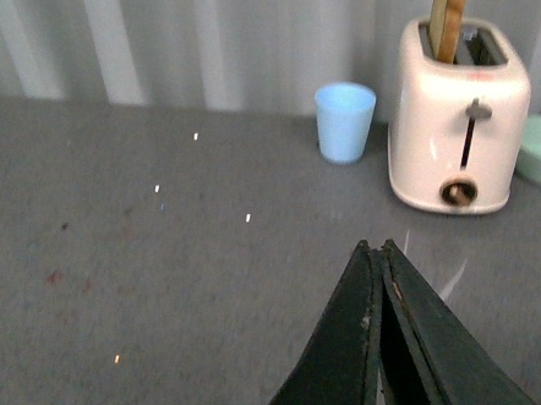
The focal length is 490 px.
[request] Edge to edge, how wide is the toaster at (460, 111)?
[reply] ~13.6cm.
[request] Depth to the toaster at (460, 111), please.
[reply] ~47.7cm.
